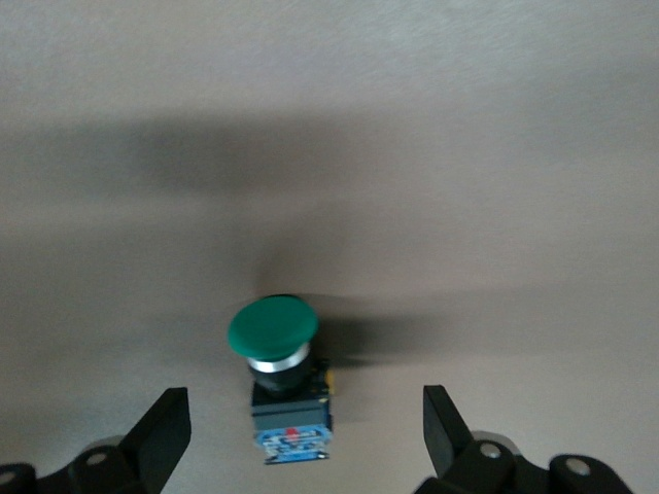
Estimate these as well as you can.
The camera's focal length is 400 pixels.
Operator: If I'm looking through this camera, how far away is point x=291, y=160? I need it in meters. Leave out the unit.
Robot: 0.163
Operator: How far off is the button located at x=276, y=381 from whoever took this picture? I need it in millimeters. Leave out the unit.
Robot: 171
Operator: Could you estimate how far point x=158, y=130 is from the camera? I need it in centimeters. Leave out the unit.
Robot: 15.9
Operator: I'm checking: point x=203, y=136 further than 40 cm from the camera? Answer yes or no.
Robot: no
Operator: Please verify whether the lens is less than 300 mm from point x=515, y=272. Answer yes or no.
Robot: yes
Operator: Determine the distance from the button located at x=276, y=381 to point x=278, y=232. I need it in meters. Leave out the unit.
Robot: 0.065
